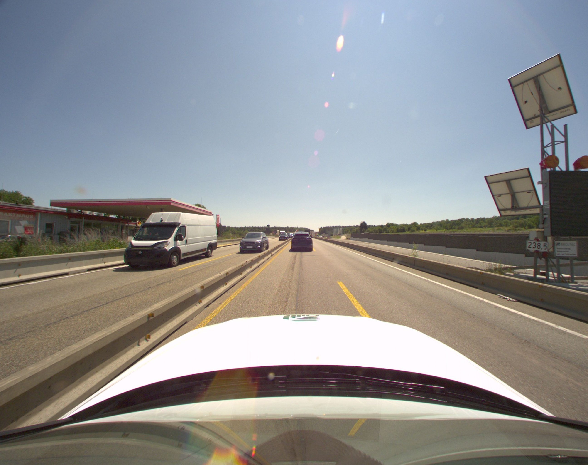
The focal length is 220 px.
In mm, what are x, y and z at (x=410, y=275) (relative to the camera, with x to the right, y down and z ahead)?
(4166, 1597, 8122)

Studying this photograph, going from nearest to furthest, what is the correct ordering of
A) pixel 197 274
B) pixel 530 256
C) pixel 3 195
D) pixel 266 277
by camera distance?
pixel 266 277
pixel 197 274
pixel 530 256
pixel 3 195

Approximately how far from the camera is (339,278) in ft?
23.9

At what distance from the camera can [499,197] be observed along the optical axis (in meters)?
7.58

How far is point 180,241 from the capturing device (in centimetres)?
1084

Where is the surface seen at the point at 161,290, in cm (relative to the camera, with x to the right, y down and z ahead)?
(-372, 160, 600)

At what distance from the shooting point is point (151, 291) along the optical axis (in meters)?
5.82

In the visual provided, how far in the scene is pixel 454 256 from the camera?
46.1 meters

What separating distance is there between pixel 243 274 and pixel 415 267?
24.5 ft

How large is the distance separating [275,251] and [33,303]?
41.2 feet

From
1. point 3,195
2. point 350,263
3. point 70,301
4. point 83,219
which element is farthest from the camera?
point 3,195

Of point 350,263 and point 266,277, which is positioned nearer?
point 266,277

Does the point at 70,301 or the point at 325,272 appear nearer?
the point at 70,301

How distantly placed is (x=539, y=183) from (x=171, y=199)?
1195 inches

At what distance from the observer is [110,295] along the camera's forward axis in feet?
18.5

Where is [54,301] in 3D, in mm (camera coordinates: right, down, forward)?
(-5685, 1608, 5135)

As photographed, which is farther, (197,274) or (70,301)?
(197,274)

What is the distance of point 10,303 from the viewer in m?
5.01

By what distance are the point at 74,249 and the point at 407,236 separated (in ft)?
276

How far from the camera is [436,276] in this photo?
314 inches

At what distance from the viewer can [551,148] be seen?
594 centimetres

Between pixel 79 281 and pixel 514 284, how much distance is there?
1264 cm

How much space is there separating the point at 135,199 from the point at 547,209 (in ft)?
111
